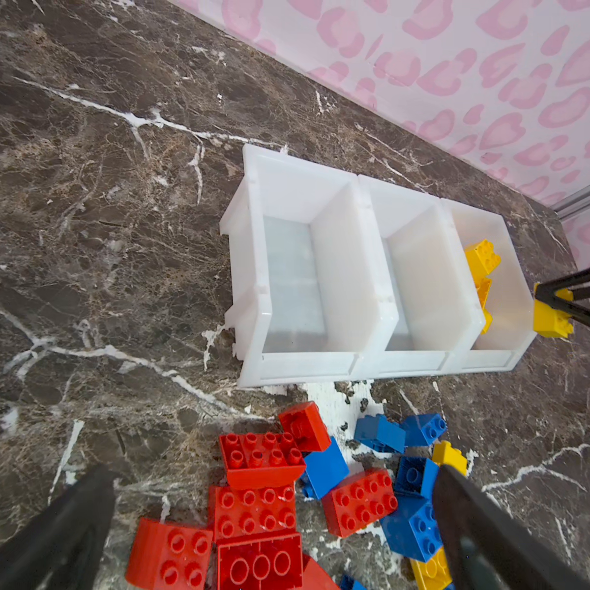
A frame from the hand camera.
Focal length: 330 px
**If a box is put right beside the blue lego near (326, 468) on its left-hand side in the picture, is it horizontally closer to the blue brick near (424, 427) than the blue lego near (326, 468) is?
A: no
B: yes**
A: no

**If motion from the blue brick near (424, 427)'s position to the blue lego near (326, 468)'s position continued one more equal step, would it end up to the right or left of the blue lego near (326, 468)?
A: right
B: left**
B: left

